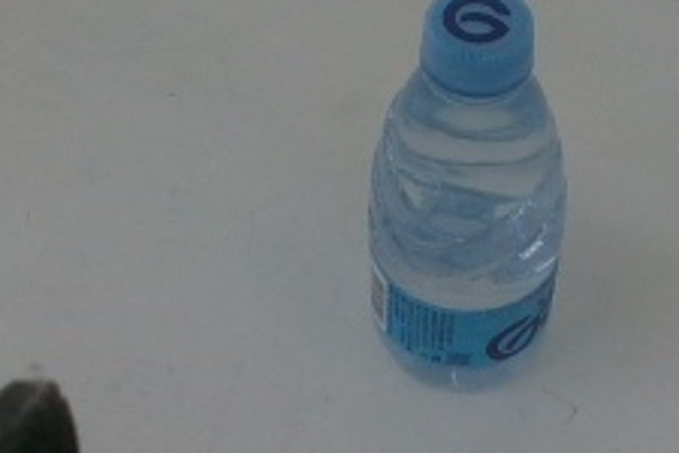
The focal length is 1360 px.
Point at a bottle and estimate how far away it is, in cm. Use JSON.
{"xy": [469, 179], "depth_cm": 40.4}
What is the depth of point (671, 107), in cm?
58.9
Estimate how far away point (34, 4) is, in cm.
61.0
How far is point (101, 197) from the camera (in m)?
0.542
